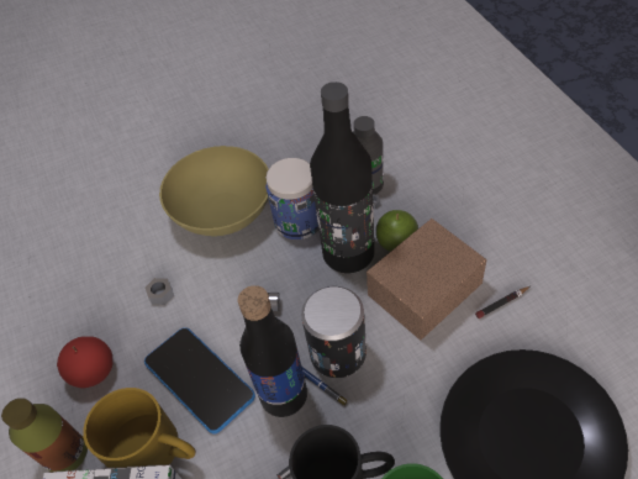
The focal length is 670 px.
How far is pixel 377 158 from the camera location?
96.9 cm

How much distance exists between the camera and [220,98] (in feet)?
3.90

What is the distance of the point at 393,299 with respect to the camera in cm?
86.0

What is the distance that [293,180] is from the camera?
0.92 m

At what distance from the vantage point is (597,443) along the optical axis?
2.492 ft

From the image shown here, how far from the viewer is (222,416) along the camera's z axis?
0.83 meters

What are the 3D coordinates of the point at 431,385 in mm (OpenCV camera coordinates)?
(142, 185, 834)

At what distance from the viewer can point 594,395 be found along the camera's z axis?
2.592 ft

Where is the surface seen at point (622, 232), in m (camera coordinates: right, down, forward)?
(0.447, -0.010, 0.946)

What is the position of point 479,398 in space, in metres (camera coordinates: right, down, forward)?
(0.199, 0.196, 0.809)

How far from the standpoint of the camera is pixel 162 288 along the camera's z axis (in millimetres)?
959

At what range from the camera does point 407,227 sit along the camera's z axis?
0.92 metres
